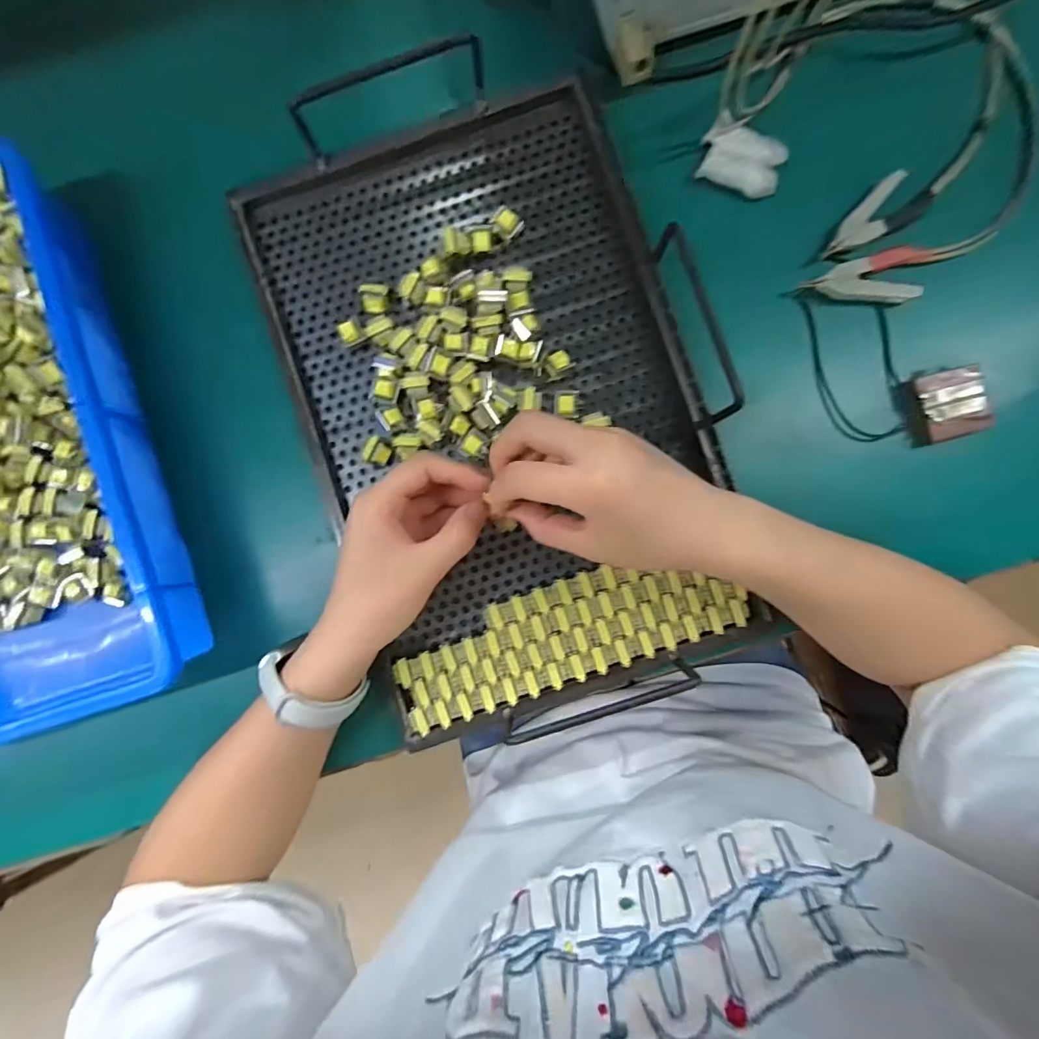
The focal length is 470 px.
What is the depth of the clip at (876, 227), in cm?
34.2
